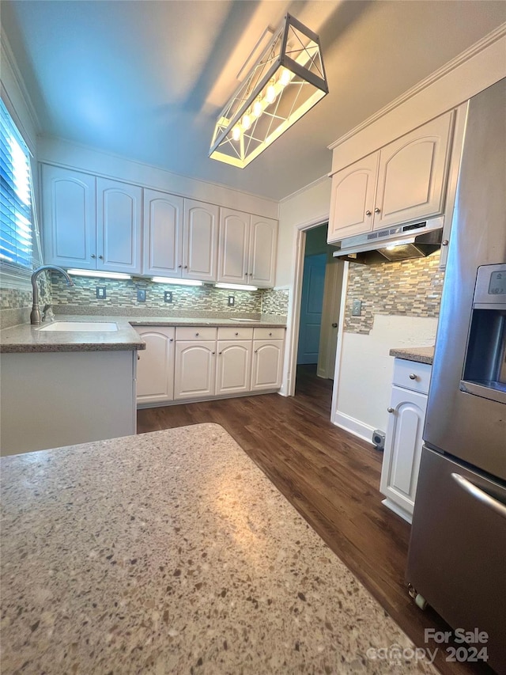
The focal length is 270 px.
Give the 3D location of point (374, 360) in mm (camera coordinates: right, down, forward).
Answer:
(989, 187, 2240)

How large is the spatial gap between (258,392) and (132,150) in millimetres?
2759

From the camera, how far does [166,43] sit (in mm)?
1418

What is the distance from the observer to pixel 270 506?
1.29 ft

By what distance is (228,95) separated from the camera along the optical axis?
5.70ft

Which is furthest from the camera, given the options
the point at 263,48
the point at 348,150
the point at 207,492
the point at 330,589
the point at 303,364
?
the point at 303,364

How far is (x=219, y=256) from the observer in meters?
3.13

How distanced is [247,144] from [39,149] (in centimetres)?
173

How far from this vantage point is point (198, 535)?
1.10ft

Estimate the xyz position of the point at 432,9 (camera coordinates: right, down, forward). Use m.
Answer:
(0.78, -1.43, 1.20)

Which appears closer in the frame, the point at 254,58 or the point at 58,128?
the point at 254,58

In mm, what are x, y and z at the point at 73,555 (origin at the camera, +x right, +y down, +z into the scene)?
(-195, 236, 298)

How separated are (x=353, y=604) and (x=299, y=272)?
3102mm

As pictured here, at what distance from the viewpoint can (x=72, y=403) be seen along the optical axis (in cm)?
120

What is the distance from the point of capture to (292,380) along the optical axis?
3.33m

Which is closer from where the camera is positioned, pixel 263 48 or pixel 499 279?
pixel 499 279

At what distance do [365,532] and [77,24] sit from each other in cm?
286

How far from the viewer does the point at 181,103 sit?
1811mm

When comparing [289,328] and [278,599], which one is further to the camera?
[289,328]

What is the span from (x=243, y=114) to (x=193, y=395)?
2.38m

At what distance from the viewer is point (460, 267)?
838 millimetres

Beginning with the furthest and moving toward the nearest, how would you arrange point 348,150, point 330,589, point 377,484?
point 348,150 → point 377,484 → point 330,589

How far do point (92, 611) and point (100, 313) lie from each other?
9.81 feet
